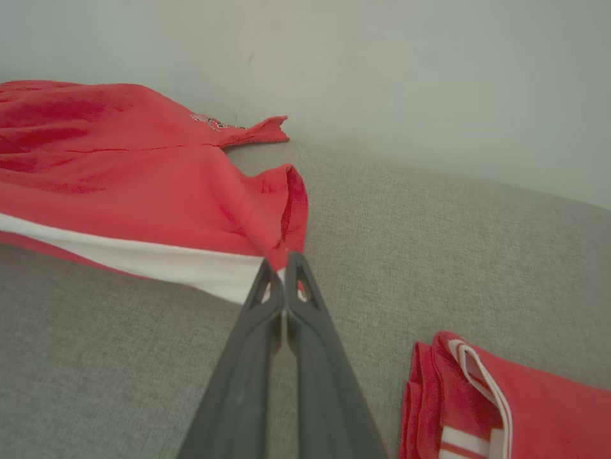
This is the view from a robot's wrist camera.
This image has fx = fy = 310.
What's nearer the camera in this picture, pixel [545, 252] or pixel [280, 109]?
Measured from the camera, the closer of pixel [545, 252] and pixel [280, 109] is pixel [545, 252].
What's nearer the camera in this picture, pixel [256, 59] or pixel [25, 136]?
Measured from the camera, the closer of pixel [256, 59] and pixel [25, 136] is pixel [25, 136].
What's nearer the camera in this picture, pixel [361, 227] or pixel [40, 338]?
Measured from the camera, the closer of pixel [361, 227] and pixel [40, 338] is pixel [40, 338].
Compute the norm of the vector from pixel [280, 109] to pixel [545, 252]. [millimeters]
The vector from pixel [280, 109] to pixel [545, 252] has a length of 360 mm.
what is distance of pixel [251, 153] to the camera
[millimeters]
Along the camera's viewing axis, pixel [251, 153] is 296 mm out.
How far is pixel [361, 227] located from pixel [40, 338] (millimeters)?
Between pixel [361, 227] and pixel [40, 338], the distance is 219 mm.
How far is pixel [25, 136] located from pixel [251, 153] (millimeters)?
The distance of pixel [25, 136] from pixel [251, 153] is about 193 mm.
